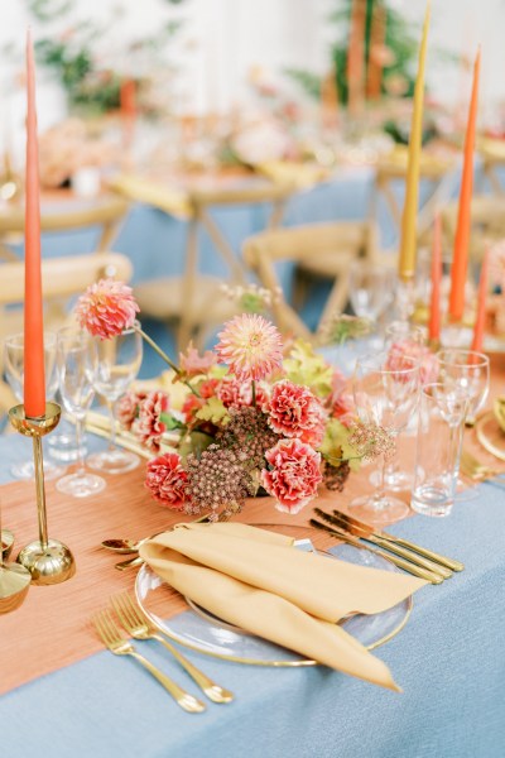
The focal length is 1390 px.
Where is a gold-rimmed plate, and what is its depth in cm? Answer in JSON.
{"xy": [249, 643], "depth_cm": 139.9}
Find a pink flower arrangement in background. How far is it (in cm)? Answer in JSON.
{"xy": [232, 416], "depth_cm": 161.3}
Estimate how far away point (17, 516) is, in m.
1.68
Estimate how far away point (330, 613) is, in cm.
140.7
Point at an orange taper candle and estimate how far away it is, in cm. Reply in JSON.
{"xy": [32, 263], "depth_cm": 135.0}
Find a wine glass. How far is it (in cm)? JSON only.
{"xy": [77, 402], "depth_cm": 176.6}
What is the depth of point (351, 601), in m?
1.43
